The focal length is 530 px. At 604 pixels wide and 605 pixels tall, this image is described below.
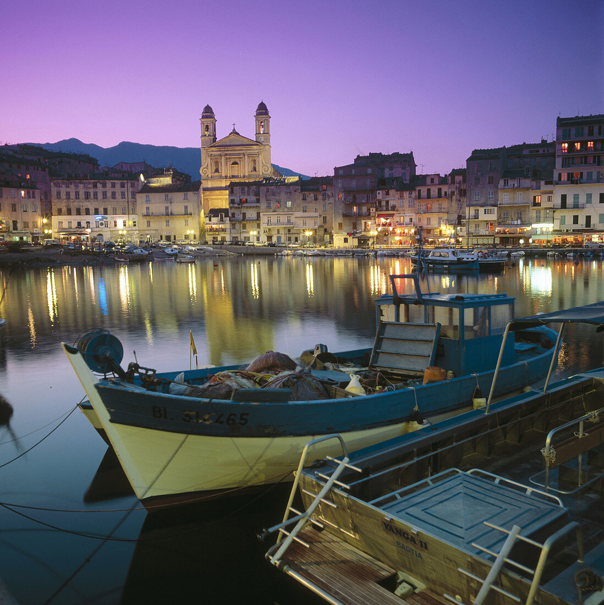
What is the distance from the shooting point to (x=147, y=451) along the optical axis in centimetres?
699

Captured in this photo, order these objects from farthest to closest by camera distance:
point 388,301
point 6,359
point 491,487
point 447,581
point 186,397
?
1. point 6,359
2. point 388,301
3. point 186,397
4. point 491,487
5. point 447,581

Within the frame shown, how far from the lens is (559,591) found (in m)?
3.96

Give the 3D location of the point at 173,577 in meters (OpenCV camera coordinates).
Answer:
(-1.54, 3.31, 6.40)

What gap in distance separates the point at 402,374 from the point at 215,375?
10.8 feet

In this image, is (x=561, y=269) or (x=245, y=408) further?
(x=561, y=269)

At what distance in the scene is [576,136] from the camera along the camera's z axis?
6850 centimetres

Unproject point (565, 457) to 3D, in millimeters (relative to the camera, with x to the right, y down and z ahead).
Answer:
(2939, 1732, 5930)

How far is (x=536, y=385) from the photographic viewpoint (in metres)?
10.7

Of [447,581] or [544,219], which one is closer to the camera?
[447,581]

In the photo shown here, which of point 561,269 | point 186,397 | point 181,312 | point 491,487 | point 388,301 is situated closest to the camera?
point 491,487

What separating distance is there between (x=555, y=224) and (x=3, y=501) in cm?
7532

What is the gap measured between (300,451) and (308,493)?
1995 mm

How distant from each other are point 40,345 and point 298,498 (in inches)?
597

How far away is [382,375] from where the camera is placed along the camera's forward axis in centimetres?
926

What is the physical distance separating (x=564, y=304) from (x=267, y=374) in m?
23.1

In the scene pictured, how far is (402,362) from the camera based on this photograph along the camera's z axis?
9516 millimetres

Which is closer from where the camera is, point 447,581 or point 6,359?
point 447,581

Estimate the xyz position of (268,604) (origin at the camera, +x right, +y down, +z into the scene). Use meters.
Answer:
(-0.37, 3.36, 5.92)

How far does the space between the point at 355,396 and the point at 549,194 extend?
72.4m

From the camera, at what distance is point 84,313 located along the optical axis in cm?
2728

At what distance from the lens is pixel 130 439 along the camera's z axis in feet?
22.7

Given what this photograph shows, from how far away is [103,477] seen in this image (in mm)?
8883
